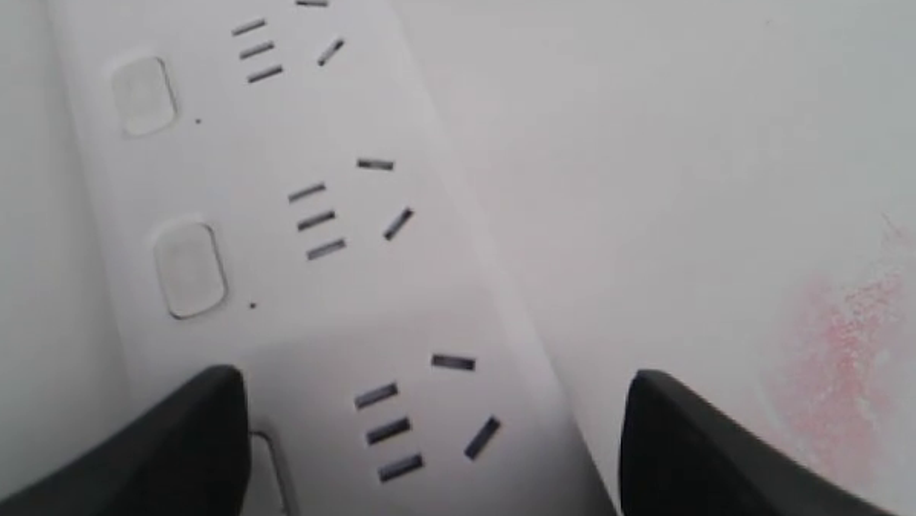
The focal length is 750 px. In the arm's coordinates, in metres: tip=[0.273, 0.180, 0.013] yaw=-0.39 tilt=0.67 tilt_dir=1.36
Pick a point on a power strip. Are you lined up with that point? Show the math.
Power strip: at (292, 238)
Spot straight below the gripper: (434, 463)
Gap right in the picture ≈ -0.027 m
Gap up in the picture ≈ 0.039 m
Picture right, in the arm's axes = (cos(yaw), sin(yaw)) = (cos(-0.39), sin(-0.39)) = (0.925, -0.380)
Picture up, in the arm's axes = (-sin(yaw), cos(yaw)) = (0.380, 0.925)
Move = gap right * picture right + gap up * picture up = -0.027 * (0.925, -0.380) + 0.039 * (0.380, 0.925) = (-0.010, 0.046) m
New position = tip + move = (0.273, 0.180) + (-0.010, 0.046) = (0.263, 0.226) m
Length of the move = sqrt((-0.010)^2 + 0.046^2) = 0.047 m
Lined up (within 0.02 m)? 0.047 >= 0.02, so no
